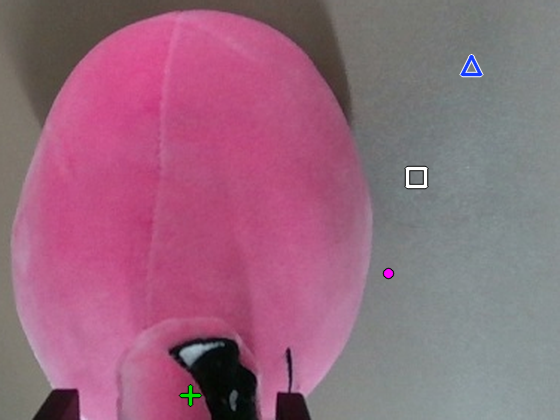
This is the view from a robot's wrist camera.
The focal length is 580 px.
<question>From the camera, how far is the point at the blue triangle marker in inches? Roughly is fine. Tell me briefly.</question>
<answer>9 inches or so.</answer>
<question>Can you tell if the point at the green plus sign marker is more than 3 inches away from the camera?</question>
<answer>yep</answer>
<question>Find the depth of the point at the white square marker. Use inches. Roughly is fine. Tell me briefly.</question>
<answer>Estimated at 11 inches.</answer>
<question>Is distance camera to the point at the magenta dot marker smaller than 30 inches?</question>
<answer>yep</answer>
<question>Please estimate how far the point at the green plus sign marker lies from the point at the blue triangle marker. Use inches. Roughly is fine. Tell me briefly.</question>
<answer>7 inches</answer>
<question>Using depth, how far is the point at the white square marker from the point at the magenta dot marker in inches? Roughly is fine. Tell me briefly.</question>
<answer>Straight line: 2 inches.</answer>
